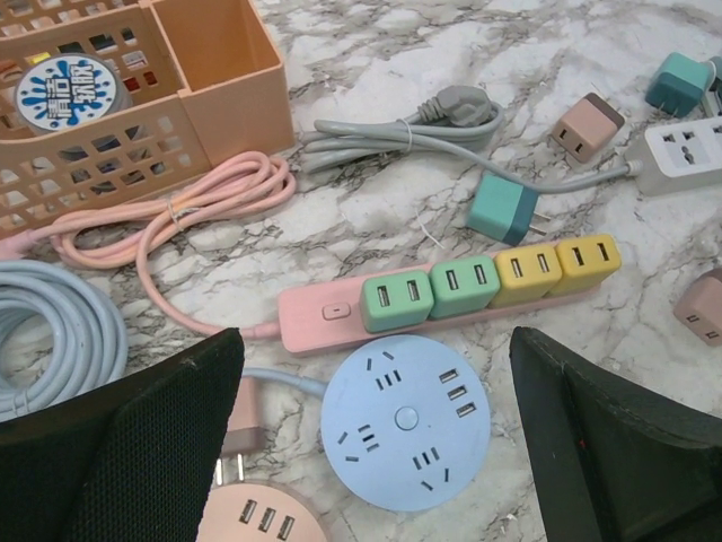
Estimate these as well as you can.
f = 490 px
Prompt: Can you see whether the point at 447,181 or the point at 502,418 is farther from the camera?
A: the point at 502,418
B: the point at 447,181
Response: B: the point at 447,181

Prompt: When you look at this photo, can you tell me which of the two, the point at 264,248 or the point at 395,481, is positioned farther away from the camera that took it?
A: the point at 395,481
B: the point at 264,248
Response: B: the point at 264,248

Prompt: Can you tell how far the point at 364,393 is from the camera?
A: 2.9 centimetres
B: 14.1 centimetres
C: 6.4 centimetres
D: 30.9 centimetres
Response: D: 30.9 centimetres

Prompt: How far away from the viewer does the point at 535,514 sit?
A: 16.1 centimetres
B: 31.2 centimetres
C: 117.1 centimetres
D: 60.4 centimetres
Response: B: 31.2 centimetres

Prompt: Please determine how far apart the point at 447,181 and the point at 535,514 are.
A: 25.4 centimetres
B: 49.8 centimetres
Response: A: 25.4 centimetres

